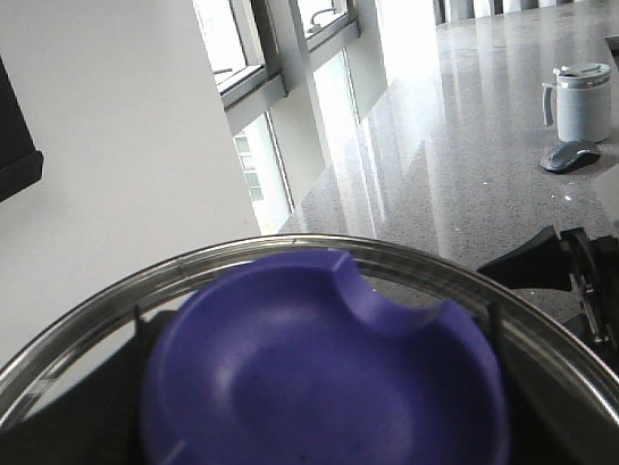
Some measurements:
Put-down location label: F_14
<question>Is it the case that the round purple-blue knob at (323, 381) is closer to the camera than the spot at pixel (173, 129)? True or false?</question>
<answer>True.</answer>
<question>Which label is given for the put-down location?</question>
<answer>F_14</answer>
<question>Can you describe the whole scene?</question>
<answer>A large purple-blue rounded object with a curved rim around it fills the bottom of the view. Behind it is a speckled grey surface with a pale mug and a dark computer mouse towards the right, and black parts, probably of the gripper, at the right edge. On the left are a pale wall and what look like window frames.</answer>
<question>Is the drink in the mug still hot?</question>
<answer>The photo can't show whether there is a drink in the mug or how hot it is.</answer>
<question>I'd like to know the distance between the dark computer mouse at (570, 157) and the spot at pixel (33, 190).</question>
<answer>81.5 cm.</answer>
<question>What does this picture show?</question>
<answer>It shows a grey speckled surface with a mug and a computer mouse on it, seen past a large purple-blue rounded object close to the camera.</answer>
